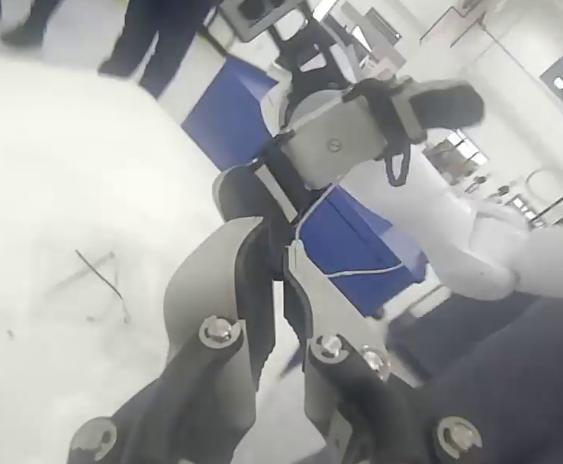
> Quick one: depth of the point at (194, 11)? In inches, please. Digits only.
64.7
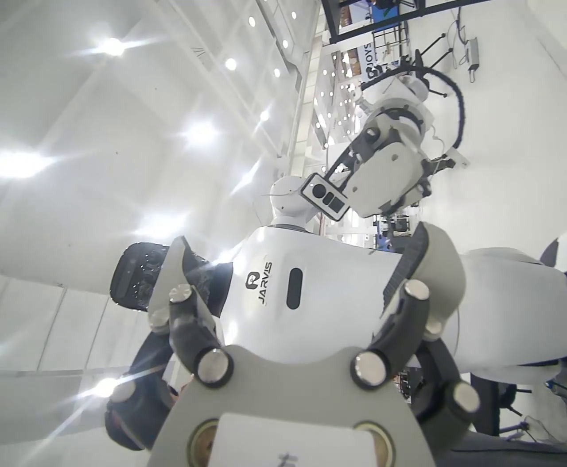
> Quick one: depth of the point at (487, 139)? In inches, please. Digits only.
66.1
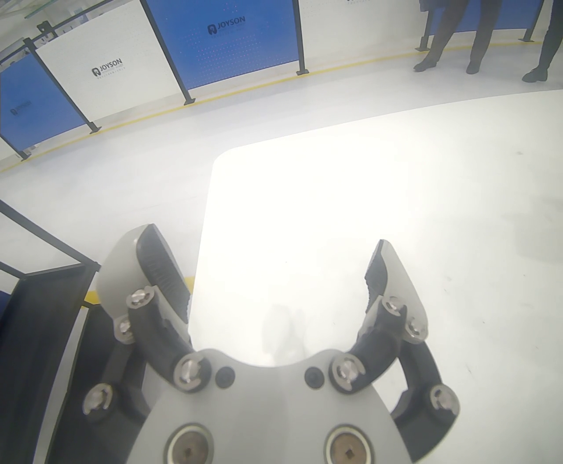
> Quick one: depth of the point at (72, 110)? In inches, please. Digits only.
103.7
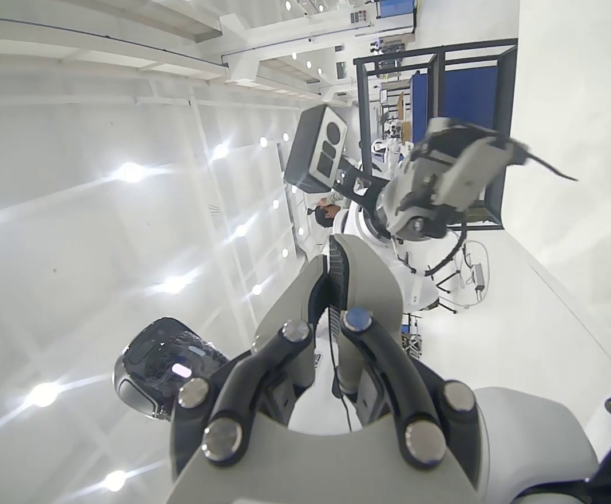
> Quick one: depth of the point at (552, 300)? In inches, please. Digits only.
57.6
